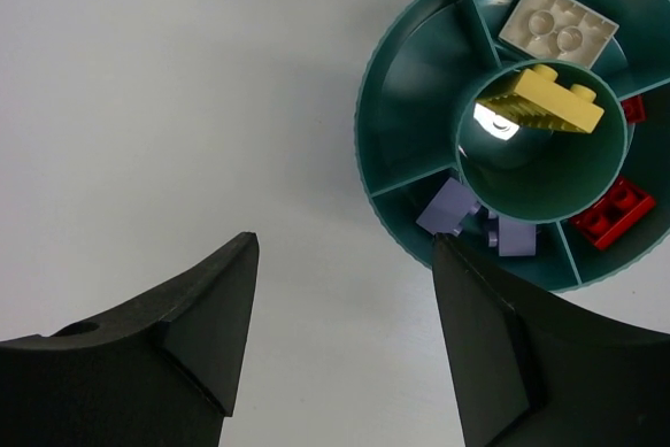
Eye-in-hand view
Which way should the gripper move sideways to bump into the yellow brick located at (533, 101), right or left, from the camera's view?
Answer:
Right
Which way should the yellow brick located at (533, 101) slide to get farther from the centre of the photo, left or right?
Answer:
Right
